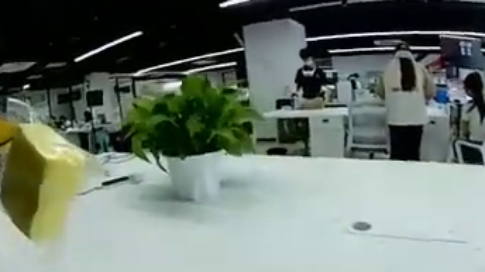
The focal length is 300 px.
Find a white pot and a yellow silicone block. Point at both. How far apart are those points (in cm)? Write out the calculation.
White pot: at (196, 175), depth ≈ 77.9 cm
Yellow silicone block: at (43, 171), depth ≈ 21.1 cm
Difference across the image ≈ 10.5 cm
Depth difference = 77.9 - 21.1 = 56.8 cm
Distance = √(difference across the image² + depth difference²) = √(10.5² + 56.8²) = 57.8 cm
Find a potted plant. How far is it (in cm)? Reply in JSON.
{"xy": [191, 126], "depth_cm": 68.5}
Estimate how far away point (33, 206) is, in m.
0.217
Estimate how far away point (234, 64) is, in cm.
567.6
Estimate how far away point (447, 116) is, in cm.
224.1
